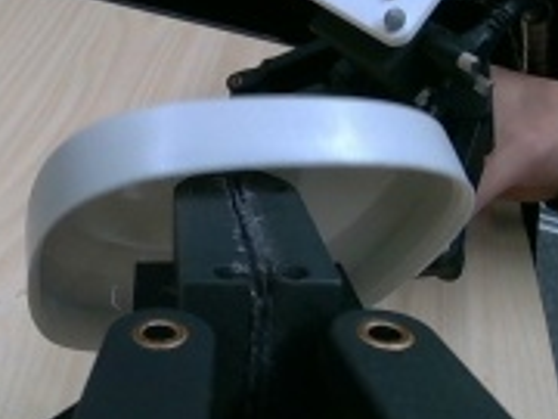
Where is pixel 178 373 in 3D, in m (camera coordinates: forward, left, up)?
(0.066, 0.010, -0.016)

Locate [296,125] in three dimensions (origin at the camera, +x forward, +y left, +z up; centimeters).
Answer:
(11.0, -0.2, 1.3)

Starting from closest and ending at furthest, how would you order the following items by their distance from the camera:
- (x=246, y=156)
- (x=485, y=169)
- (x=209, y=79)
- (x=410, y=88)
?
(x=246, y=156)
(x=410, y=88)
(x=485, y=169)
(x=209, y=79)

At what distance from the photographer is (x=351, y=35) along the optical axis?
23.8 cm

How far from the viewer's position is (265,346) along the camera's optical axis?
0.082 metres

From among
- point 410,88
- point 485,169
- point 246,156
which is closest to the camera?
point 246,156

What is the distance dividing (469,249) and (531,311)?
0.041 meters

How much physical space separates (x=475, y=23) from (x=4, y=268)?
0.209m

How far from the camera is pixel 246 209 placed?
100 millimetres

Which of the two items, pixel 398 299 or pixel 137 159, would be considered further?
pixel 398 299

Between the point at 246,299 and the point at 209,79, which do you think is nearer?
the point at 246,299

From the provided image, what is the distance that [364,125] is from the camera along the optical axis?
11.4 cm

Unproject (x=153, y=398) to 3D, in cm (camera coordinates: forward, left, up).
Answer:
(6.2, 1.2, -1.7)

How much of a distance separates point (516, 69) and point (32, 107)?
244mm

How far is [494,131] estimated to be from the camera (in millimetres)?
275

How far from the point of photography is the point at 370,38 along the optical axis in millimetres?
233

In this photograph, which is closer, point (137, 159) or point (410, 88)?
point (137, 159)

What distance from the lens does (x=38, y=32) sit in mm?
408

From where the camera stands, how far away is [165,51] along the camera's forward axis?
16.71 inches

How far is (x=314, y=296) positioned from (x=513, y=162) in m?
0.221

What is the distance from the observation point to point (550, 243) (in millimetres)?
1346

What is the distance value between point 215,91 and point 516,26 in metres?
0.180

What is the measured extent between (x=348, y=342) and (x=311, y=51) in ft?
0.726
